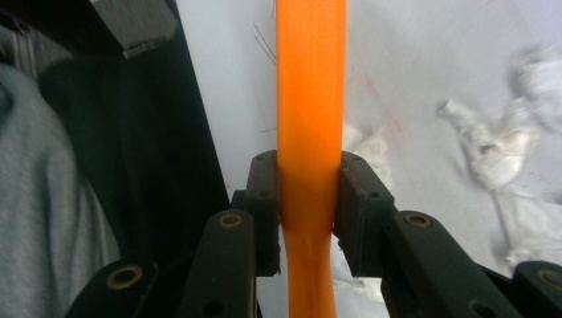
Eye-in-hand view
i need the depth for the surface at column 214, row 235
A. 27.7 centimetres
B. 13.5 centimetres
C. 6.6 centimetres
C
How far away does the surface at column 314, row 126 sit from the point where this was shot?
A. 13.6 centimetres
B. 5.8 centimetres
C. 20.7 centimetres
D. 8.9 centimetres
D
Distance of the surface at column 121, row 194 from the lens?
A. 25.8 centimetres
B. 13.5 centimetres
A
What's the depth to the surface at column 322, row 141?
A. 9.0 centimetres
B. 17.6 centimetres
A
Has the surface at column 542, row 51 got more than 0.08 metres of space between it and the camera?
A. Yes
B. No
A
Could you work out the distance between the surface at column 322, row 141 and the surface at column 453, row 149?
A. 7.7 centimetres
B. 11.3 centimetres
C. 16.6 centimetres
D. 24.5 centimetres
B
